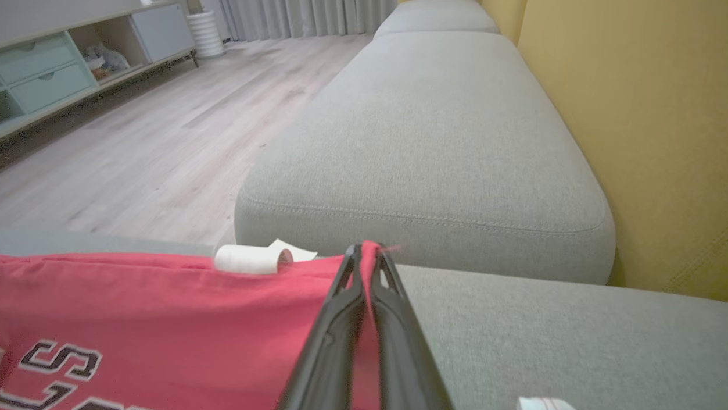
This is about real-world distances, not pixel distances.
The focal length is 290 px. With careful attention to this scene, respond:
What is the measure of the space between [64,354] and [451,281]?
31.0 cm

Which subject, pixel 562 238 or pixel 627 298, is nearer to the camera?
pixel 627 298

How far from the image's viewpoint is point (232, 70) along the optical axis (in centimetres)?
236.2

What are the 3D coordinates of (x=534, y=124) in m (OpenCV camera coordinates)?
(0.289, -0.136, 0.493)

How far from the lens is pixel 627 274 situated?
1.246ft

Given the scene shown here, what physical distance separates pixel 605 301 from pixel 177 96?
2408mm

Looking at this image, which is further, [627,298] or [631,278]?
[631,278]

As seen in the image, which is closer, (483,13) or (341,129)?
(341,129)

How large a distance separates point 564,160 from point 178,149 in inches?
58.47

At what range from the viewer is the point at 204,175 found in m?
1.13

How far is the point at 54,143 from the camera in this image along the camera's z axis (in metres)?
1.54

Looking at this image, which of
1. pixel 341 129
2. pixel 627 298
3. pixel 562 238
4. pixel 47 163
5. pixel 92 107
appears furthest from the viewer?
pixel 92 107

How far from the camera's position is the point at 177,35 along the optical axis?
229.5 cm

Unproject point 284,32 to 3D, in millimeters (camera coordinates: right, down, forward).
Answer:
(-864, -1862, 3227)

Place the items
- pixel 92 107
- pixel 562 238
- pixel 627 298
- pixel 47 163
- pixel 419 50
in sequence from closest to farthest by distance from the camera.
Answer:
1. pixel 627 298
2. pixel 562 238
3. pixel 419 50
4. pixel 47 163
5. pixel 92 107

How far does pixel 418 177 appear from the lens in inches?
15.68

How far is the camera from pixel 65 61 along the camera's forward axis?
5.138 ft

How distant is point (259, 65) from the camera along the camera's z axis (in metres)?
2.41

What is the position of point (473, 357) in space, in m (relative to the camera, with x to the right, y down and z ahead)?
(0.076, 0.106, 0.189)

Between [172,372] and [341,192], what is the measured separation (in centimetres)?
28.0

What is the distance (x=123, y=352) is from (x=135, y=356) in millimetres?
11

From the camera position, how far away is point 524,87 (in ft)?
2.08

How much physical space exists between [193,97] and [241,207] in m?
1.86
